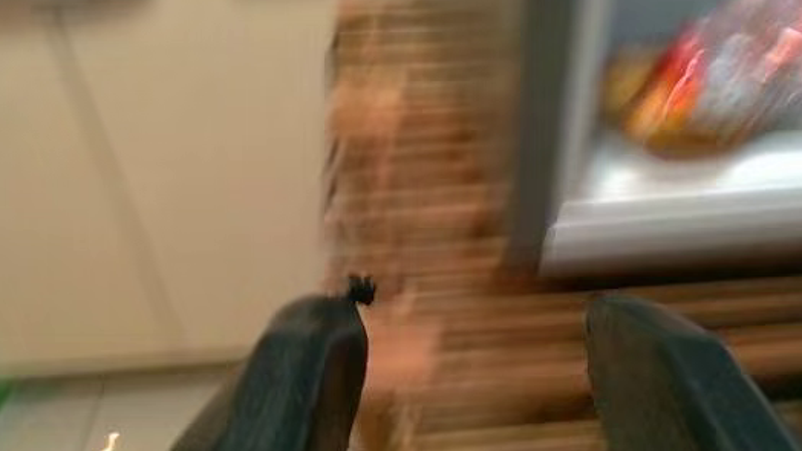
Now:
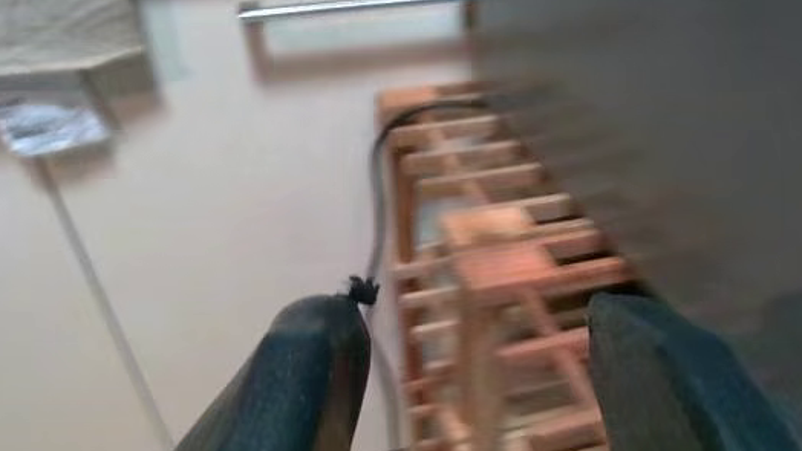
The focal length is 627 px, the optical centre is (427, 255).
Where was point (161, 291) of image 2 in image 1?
[158, 167]
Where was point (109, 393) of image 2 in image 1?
[116, 255]
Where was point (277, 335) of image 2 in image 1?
on the gripper
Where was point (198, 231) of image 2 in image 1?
[187, 117]
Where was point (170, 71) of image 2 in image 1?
out of view
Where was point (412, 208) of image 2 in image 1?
hidden
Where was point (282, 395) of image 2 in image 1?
on the gripper
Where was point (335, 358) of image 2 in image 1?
on the gripper
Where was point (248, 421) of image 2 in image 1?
on the gripper
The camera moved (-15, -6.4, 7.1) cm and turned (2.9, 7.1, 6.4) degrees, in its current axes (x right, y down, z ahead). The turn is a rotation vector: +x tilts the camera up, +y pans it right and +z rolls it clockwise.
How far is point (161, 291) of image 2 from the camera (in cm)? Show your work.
Same point in image 1: (158, 167)
Lens distortion: small
Corrected for the turn = (158, 167) rotated by (-2.9, -7.1, -6.4) degrees = (55, 231)
Parallax in x = 55 - 161 = -106 px
Pixels from centre = 55 - 427 = -372 px
Depth = (focal length * move right - pixels from centre * move ahead) / parallax = (627 * (-15) - (-372) * 7.1) / (-106) = (-9405 - (-2641.2)) / (-106) = -6763.8 / (-106) = 63.8 cm
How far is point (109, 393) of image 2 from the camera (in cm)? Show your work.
Same point in image 1: (116, 255)
Lens distortion: small
Corrected for the turn = (116, 255) rotated by (-2.9, -7.1, -6.4) degrees = (15, 330)
Parallax in x = 15 - 109 = -94 px
Pixels from centre = 15 - 427 = -412 px
Depth = (focal length * move right - pixels from centre * move ahead) / parallax = (627 * (-15) - (-412) * 7.1) / (-94) = (-9405 - (-2925.2)) / (-94) = -6479.8 / (-94) = 68.9 cm
